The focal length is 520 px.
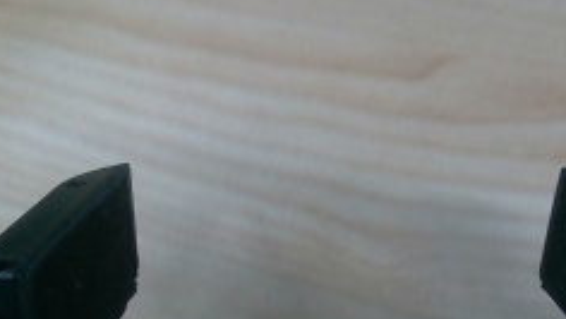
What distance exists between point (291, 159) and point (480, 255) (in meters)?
0.06

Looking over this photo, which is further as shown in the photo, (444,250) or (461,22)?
(461,22)

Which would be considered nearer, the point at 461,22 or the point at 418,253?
the point at 418,253

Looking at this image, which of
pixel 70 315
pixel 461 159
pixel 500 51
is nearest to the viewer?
pixel 70 315

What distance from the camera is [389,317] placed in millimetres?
123

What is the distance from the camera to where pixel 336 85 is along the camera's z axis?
15.9 centimetres

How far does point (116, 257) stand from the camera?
84 millimetres

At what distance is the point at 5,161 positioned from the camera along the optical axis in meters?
0.15

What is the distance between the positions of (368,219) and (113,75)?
0.09 m

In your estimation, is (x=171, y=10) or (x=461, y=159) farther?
(x=171, y=10)

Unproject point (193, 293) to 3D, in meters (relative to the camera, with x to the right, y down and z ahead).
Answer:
(-0.022, 0.033, 0.128)

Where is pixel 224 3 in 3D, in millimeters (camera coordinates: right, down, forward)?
(-20, -53, 180)

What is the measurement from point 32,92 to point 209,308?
0.09m

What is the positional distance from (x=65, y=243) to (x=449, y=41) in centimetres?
13.7

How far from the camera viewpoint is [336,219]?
0.447 ft

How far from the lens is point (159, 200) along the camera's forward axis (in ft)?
0.46

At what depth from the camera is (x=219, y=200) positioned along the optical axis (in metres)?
0.14

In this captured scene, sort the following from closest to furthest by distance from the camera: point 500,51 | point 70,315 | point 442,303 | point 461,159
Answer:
point 70,315 < point 442,303 < point 461,159 < point 500,51

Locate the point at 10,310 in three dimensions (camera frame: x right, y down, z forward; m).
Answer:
(-0.032, 0.018, 0.061)

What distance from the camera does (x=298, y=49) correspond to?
0.550 feet

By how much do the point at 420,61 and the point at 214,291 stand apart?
0.09 m

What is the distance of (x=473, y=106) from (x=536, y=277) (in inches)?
2.06

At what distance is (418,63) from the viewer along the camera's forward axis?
0.16 metres
